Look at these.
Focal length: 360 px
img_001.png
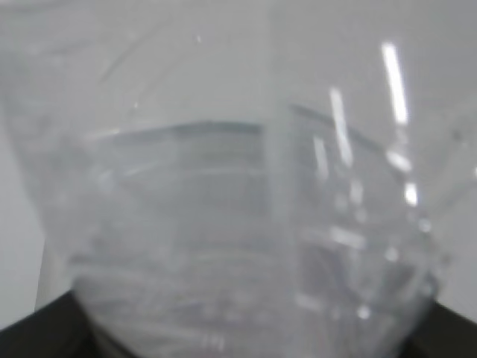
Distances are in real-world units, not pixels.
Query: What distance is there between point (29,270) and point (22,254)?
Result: Straight line: 2.4 cm.
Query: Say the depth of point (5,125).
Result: Looks like 39.2 cm.
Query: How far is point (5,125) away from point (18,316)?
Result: Close to 20.3 cm.
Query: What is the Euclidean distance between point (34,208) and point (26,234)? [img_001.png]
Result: Looks like 2.9 cm.
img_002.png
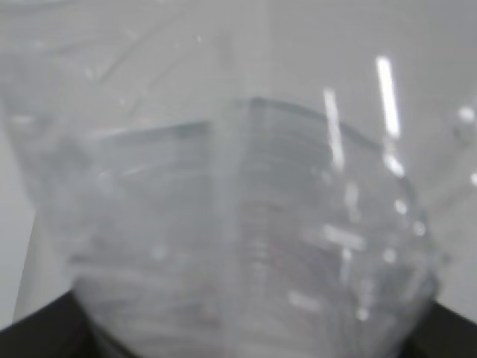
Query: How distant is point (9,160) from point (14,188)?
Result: 3.2 cm or so.
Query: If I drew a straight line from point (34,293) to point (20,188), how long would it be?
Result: 12.4 cm or so.
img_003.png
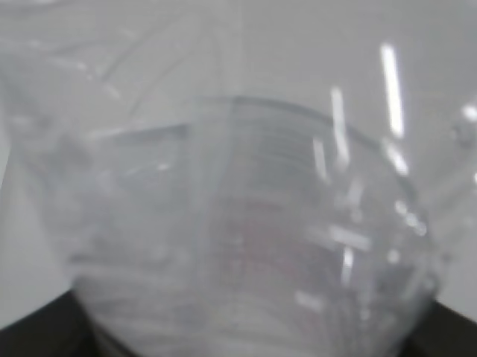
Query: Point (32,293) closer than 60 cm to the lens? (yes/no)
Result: yes
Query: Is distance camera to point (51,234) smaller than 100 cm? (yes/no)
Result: yes
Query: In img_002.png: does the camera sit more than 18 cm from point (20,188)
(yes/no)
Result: yes
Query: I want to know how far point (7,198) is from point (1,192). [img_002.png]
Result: About 1.2 cm.
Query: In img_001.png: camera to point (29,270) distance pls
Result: Estimated at 41.8 cm.
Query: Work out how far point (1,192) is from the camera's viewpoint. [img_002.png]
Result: It's 38.6 cm away.
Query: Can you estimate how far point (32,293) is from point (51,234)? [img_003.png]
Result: Estimated: 6.6 cm.
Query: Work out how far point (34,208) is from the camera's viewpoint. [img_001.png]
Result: Around 42.1 cm.
